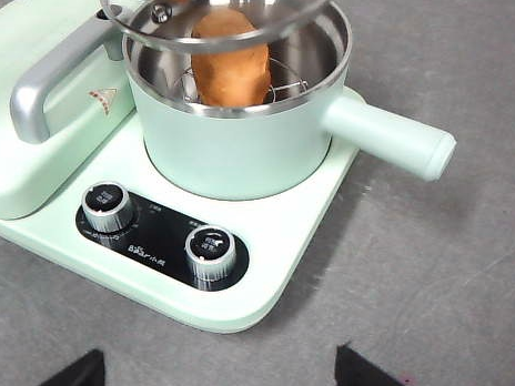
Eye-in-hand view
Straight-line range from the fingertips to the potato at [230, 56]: 10.2 inches.
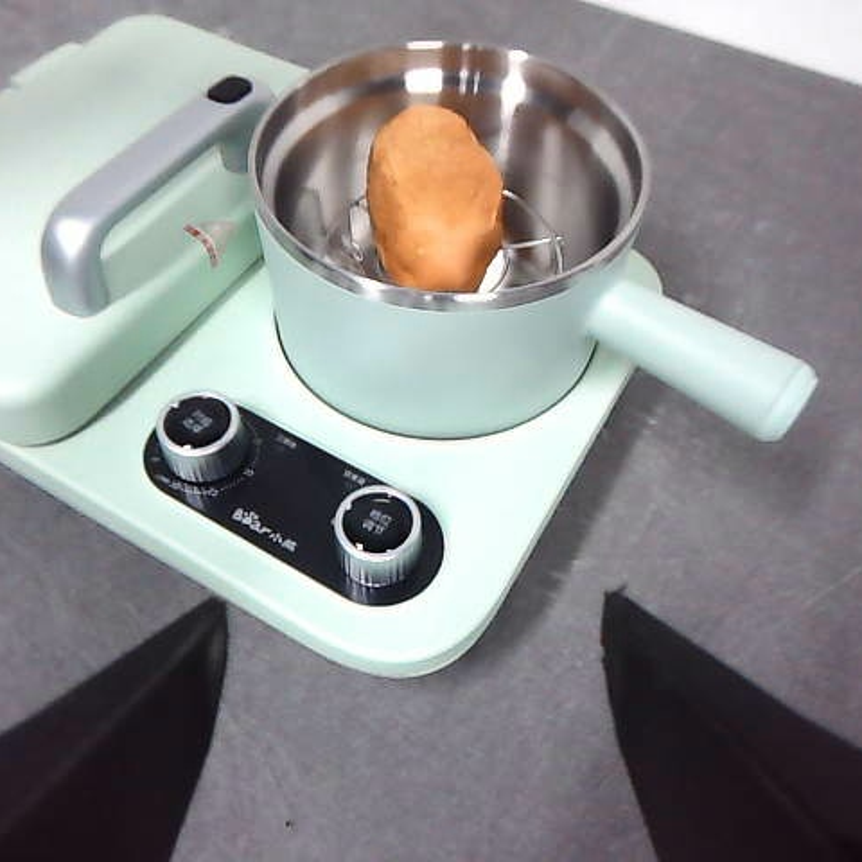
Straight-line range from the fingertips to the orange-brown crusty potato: 8.7 inches.
